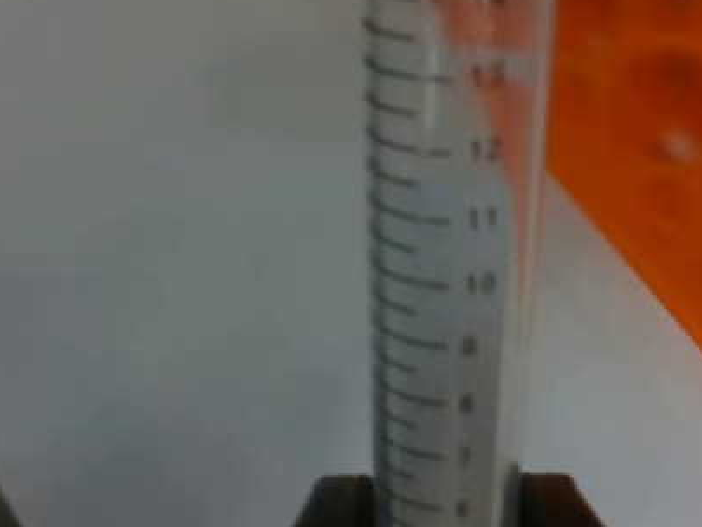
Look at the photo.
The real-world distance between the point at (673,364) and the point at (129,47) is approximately 212 mm.
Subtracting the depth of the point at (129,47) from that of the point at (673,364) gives -69 mm.
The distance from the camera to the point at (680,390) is 304 mm.
